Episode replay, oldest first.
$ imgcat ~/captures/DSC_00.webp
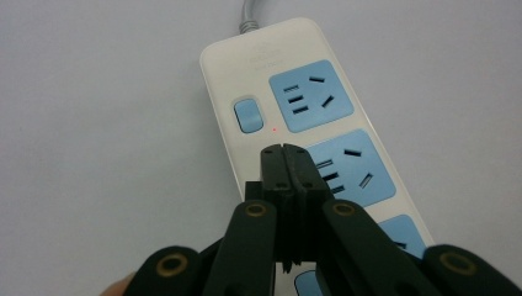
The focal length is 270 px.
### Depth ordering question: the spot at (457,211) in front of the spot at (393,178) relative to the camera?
No

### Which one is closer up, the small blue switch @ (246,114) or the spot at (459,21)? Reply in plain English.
It looks like the small blue switch @ (246,114) is nearer.

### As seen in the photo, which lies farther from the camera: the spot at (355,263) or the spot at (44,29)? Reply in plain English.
It would be the spot at (44,29).

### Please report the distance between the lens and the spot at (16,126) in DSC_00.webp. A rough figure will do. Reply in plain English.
I'd estimate 172 millimetres.

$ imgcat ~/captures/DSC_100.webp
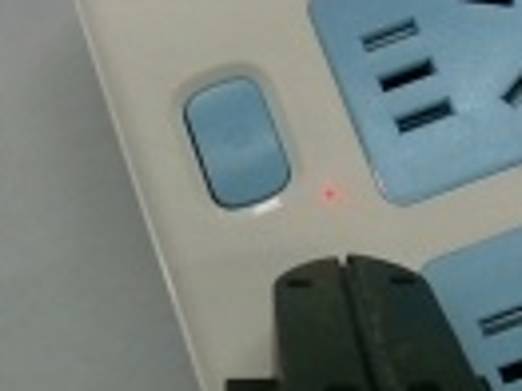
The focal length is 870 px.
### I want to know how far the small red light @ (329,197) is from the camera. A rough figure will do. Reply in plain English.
About 118 millimetres.

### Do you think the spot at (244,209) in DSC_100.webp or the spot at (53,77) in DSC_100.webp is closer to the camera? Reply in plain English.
It's the spot at (244,209) in DSC_100.webp.

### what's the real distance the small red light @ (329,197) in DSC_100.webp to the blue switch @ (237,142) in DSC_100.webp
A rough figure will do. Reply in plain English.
I'd say 15 millimetres.

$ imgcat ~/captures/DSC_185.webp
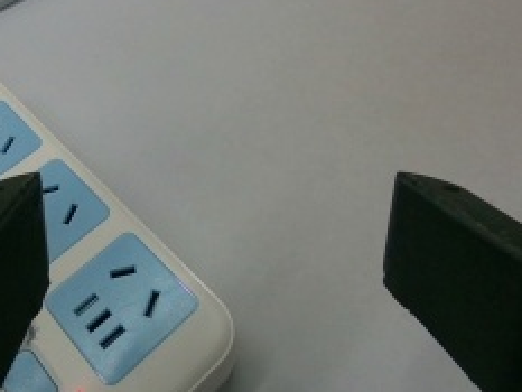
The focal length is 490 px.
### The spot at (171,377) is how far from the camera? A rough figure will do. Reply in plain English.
The camera is 135 millimetres from the spot at (171,377).

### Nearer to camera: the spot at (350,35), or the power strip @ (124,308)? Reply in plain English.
Should be the power strip @ (124,308).

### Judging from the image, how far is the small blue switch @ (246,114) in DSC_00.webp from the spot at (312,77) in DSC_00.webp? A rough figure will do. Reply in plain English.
Somewhere around 39 millimetres.

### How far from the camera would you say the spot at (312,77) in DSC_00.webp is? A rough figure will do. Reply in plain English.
It's roughly 139 millimetres from the lens.

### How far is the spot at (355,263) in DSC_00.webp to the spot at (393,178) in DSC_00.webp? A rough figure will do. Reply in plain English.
80 millimetres

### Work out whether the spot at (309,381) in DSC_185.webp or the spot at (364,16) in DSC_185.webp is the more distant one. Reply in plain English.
I think the spot at (364,16) in DSC_185.webp.

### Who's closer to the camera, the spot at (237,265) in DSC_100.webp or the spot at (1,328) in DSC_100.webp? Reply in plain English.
The spot at (237,265) in DSC_100.webp is closer to the camera.

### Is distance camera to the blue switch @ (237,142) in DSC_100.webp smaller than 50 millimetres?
No

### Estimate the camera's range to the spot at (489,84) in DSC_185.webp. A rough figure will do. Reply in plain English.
About 237 millimetres from the camera.

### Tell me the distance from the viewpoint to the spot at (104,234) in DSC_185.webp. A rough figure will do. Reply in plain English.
Roughly 152 millimetres.

